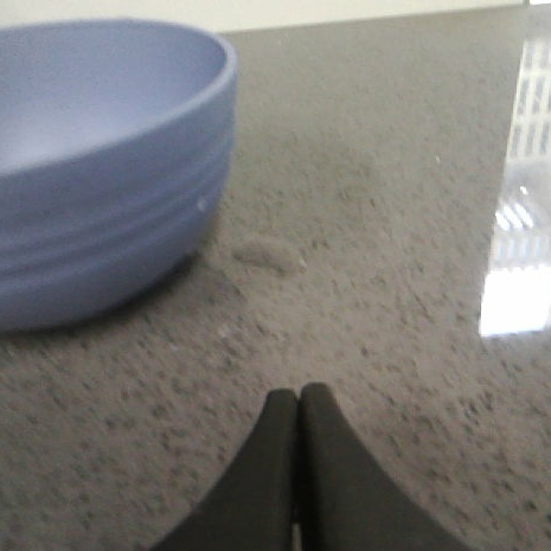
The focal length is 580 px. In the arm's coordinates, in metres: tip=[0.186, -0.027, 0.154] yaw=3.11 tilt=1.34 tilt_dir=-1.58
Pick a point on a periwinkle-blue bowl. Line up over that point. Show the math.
Periwinkle-blue bowl: at (62, 166)
Going straight down, the gripper lands at: (320, 532)
Offset right in the picture: about -0.053 m
Offset up in the picture: about 0.047 m
Picture right, in the arm's axes = (cos(yaw), sin(yaw)) = (cos(3.11), sin(3.11)) = (-1.000, 0.032)
Picture up, in the arm's axes = (-sin(yaw), cos(yaw)) = (-0.032, -1.000)
Move = offset right * picture right + offset up * picture up = -0.053 * (-1.000, 0.032) + 0.047 * (-0.032, -1.000) = (0.051, -0.049) m
Goal = tip + move = (0.186, -0.027) + (0.051, -0.049) = (0.237, -0.076) m
Length of the move = sqrt(0.051^2 + (-0.049)^2) = 0.071 m
Already lined up (within 0.02 m)? 0.071 >= 0.02, so no
